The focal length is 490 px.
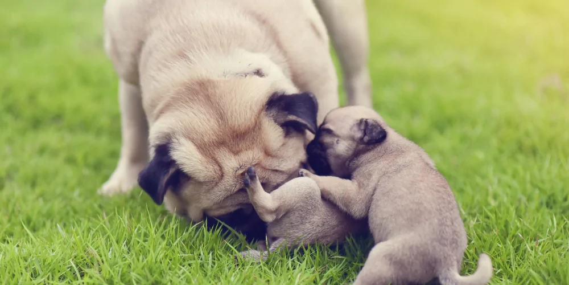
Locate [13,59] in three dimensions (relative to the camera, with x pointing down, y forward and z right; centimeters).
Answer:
(-113, 668, -370)

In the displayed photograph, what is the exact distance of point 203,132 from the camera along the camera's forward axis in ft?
8.35

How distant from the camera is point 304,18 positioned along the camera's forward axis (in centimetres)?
340

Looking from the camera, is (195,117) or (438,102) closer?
(195,117)

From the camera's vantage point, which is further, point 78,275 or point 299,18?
point 299,18

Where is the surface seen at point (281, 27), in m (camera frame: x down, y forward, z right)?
(-0.75, 3.22, -0.02)

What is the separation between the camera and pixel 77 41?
791 cm

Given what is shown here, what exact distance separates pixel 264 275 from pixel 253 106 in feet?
2.89

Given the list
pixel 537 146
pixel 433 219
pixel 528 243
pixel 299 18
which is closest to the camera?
pixel 433 219

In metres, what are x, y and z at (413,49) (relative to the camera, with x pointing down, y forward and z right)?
(-1.48, 7.83, 2.07)

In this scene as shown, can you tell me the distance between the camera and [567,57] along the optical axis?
22.5ft

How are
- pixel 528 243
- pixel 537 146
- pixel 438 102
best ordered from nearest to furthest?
1. pixel 528 243
2. pixel 537 146
3. pixel 438 102

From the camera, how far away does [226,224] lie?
8.98 ft

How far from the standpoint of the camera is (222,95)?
2.63 meters

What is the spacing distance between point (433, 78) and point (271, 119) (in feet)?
14.1

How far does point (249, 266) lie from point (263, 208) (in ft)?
0.95

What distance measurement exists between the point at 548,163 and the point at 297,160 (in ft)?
7.41

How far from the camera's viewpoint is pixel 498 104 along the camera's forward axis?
533 centimetres

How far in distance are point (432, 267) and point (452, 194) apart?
45cm

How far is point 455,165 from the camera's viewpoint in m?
4.22

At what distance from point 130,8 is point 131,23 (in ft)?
0.38

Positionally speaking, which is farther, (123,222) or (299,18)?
(299,18)

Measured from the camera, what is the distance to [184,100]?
2707 mm
